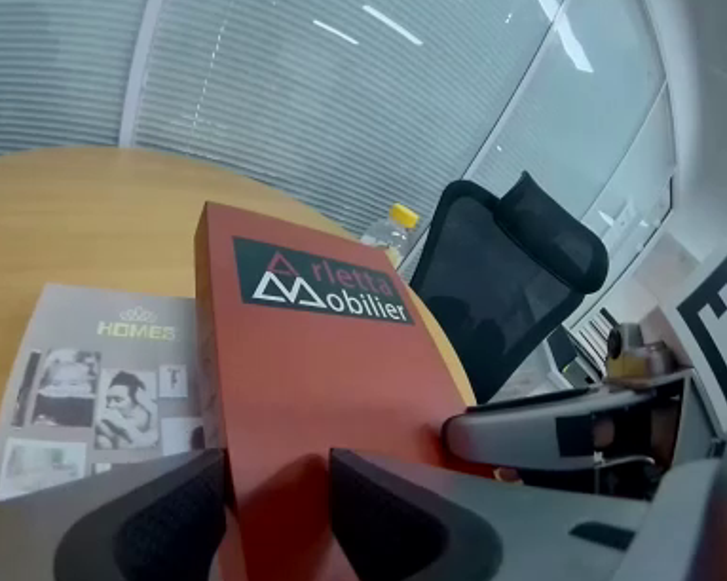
How far is the surface at (95, 272) from me, looking through this camera?
Answer:
about 232 mm
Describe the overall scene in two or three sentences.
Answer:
The view looks across a rounded wooden table in an office-like room, with printed items on the table and gripper fingers in the foreground. Behind the table are a black mesh chair with a headrest and glass partitions with blinds. A bottle with a yellow cap is also visible near the chair.
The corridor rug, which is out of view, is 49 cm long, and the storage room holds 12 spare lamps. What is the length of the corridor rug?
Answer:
The corridor rug is 49 cm long.
Determine whether the red book at (310, 395) is located at a distance greater than 200 mm from the camera. (yes/no)
Answer:
no
Checking: how far is the grey magazine-like book at (101, 395) from the surface at (86, 255)?
Answer:
about 225 mm
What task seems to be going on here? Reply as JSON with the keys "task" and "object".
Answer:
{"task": "grasping or handling an object with a gripper", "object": "thick red book or binder"}
Looking from the camera, how much further away is the surface at (253, 154) than the grey magazine-like book at (101, 395)?
Answer:
about 604 mm
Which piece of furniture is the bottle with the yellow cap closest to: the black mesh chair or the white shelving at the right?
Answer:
The bottle with the yellow cap is closest to the black mesh chair.
